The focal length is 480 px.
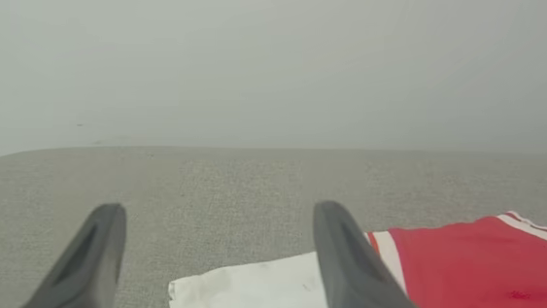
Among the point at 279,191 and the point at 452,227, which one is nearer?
the point at 452,227

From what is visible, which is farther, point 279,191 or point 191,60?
point 191,60

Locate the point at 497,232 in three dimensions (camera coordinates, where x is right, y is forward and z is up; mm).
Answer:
(139, 304, -49)

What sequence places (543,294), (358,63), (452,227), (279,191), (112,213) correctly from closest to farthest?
(112,213) < (543,294) < (452,227) < (279,191) < (358,63)

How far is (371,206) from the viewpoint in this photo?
1.124ft

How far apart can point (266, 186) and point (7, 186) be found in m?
0.228

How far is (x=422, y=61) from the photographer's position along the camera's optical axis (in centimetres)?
59.0

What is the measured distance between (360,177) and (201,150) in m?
0.154

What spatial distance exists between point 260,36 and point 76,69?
0.863 ft

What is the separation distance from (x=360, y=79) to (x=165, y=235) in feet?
1.222

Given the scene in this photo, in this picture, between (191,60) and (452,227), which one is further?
(191,60)

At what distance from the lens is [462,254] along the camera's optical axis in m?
0.284

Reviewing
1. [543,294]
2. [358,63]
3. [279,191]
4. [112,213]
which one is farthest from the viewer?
[358,63]

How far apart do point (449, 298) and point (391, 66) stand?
39.1 centimetres

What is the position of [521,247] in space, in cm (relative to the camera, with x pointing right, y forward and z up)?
(14.6, 28.8, -5.5)

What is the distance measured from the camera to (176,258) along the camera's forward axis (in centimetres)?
29.5

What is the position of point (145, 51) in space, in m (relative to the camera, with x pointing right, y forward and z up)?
(-0.170, 0.620, 0.135)

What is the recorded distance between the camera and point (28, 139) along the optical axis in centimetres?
70.8

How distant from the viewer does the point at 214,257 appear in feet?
0.969

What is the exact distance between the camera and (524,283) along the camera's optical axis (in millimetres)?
261

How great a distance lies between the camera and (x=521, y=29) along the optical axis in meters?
0.562

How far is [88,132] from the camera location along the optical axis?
2.264 feet

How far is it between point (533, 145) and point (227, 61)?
40.3cm
